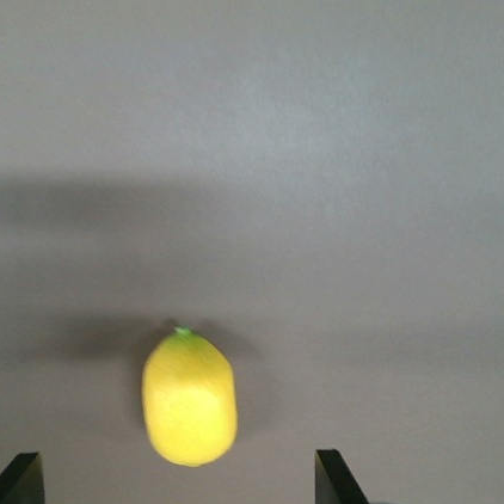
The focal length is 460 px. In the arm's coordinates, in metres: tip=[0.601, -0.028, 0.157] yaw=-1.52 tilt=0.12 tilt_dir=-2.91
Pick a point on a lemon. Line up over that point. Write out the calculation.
Lemon: at (188, 399)
Going straight down, the gripper lands at: (187, 328)
Gap right in the image ≈ 0.002 m
Gap up in the image ≈ -0.029 m
Image right, in the arm's axes = (cos(yaw), sin(yaw)) = (cos(-1.52), sin(-1.52)) = (0.051, -0.999)
Image up, in the arm's axes = (-sin(yaw), cos(yaw)) = (0.999, 0.051)
Move = gap right × image right + gap up × image up = 0.002 × (0.051, -0.999) + (-0.029) × (0.999, 0.051) = (-0.029, -0.003) m
New position = tip + move = (0.601, -0.028) + (-0.029, -0.003) = (0.572, -0.031) m
Distance to move = √((-0.029)² + (-0.003)²) = 0.029 m
Lined up before the move (within 0.02 m)? 0.029 ≥ 0.02, so no
